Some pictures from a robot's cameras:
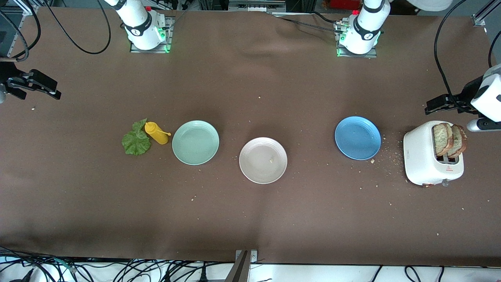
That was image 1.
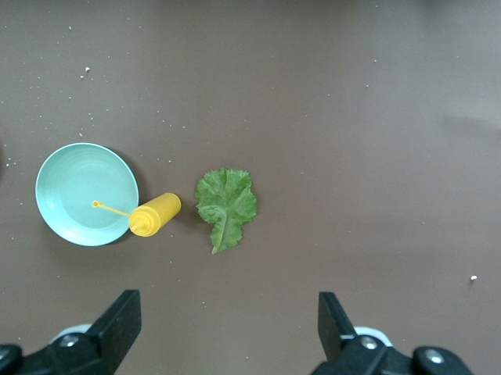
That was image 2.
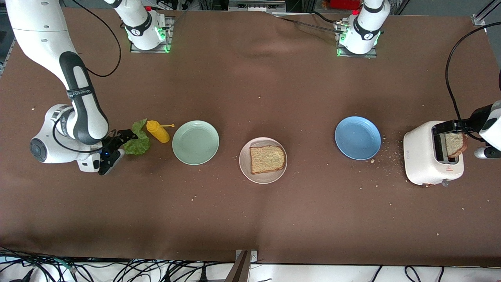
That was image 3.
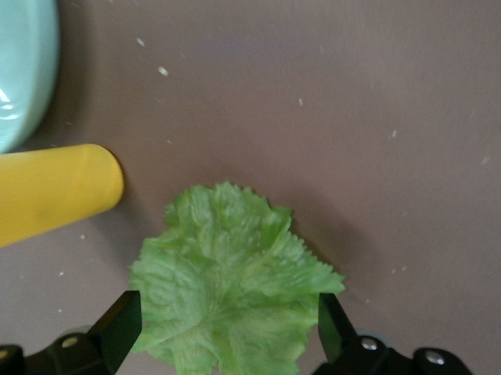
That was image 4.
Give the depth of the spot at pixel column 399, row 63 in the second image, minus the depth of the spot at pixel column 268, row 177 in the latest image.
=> 38.9 cm
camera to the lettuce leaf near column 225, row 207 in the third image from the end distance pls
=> around 57.7 cm
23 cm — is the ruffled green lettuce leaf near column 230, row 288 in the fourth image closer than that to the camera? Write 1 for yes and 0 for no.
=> 1
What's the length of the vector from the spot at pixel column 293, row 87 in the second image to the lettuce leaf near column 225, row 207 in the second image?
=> around 25.7 cm
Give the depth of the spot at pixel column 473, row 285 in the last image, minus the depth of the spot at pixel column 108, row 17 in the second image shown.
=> -41.7 cm
